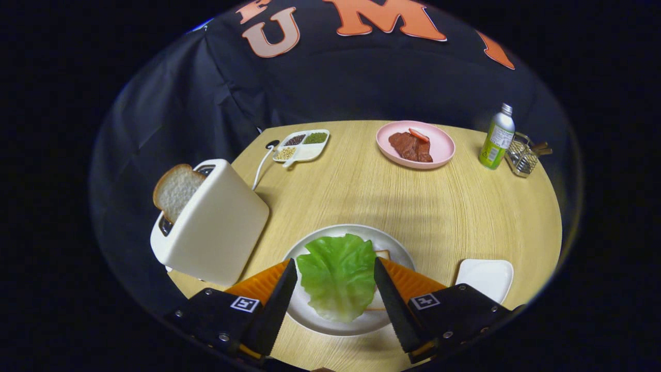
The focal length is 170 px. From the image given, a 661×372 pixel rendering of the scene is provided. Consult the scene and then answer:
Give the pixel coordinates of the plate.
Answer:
(329,326)

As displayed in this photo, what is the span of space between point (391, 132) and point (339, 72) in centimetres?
35.4

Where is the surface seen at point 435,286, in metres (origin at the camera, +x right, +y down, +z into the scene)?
(0.065, 0.070, 0.079)

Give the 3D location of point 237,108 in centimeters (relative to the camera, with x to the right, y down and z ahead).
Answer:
(-56.3, -56.2, 74.9)

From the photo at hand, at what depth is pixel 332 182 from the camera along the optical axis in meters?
0.380

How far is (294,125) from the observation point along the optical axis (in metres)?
0.671

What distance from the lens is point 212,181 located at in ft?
0.661

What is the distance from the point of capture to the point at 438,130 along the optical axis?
15.46 inches

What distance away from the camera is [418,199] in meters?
0.299

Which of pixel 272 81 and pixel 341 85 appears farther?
pixel 272 81

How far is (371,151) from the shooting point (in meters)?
0.427

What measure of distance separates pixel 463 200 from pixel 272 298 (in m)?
0.355

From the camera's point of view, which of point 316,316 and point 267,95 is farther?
point 267,95

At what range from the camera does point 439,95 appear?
1.335ft

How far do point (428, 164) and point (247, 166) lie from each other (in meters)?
0.542

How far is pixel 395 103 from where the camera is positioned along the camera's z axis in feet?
1.702

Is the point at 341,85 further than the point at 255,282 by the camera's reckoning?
Yes

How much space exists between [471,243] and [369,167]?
0.955 ft
